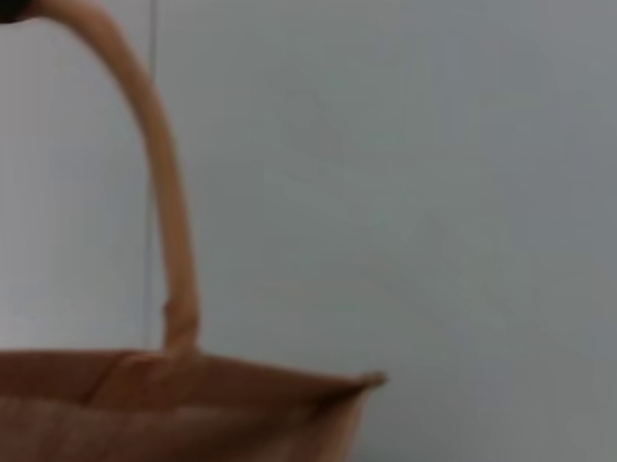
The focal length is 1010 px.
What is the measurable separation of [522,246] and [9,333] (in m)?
0.52

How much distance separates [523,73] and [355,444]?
22.1cm

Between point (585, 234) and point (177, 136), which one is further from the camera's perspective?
point (177, 136)

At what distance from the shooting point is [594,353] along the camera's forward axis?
1.431ft

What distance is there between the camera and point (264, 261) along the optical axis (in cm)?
59.7

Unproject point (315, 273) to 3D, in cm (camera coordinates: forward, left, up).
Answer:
(56.5, -0.4, -2.3)

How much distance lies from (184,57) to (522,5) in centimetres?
25.3

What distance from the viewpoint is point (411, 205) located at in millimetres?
507

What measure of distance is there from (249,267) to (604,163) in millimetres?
246

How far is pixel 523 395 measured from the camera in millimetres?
466

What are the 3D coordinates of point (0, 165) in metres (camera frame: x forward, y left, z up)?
(0.828, 0.253, 0.054)

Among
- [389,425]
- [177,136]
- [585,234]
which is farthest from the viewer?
[177,136]

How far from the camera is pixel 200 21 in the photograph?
0.62m

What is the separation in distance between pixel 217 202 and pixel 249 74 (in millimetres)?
84

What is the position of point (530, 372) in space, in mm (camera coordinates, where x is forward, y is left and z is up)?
(461, -99, -63)

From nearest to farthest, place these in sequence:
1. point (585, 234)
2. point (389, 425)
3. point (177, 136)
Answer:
point (585, 234)
point (389, 425)
point (177, 136)

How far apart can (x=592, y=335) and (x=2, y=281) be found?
0.55m

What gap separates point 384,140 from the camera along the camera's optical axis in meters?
0.52

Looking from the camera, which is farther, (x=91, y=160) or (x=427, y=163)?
(x=91, y=160)

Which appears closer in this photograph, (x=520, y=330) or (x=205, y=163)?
(x=520, y=330)

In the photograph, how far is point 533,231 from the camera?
453 millimetres

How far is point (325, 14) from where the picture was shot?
54.1cm

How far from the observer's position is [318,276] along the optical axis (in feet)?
1.85
